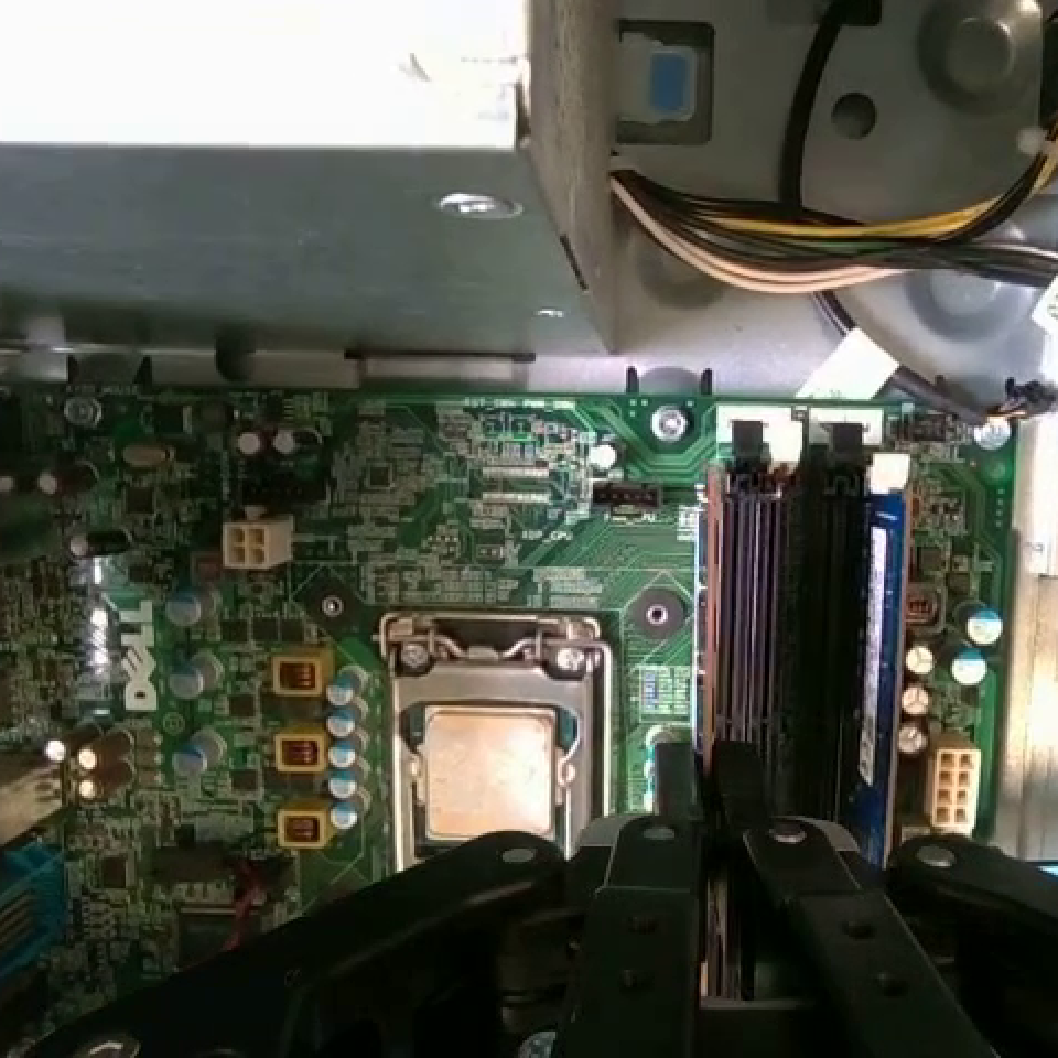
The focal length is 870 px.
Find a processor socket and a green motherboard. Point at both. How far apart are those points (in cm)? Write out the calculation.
Processor socket: pixel (501, 695), depth: about 19.9 cm
Green motherboard: pixel (516, 508), depth: about 19.8 cm
Gap across the image: about 4.3 cm
Depth gap = 19.9 - 19.8 = 0.1 cm
Straight-line distance = sqrt(gap across the image^2 + depth gap^2) = sqrt(4.3^2 + 0.1^2) = 4.3 cm
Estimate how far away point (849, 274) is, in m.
0.19
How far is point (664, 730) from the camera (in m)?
0.20
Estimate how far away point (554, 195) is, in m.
0.07
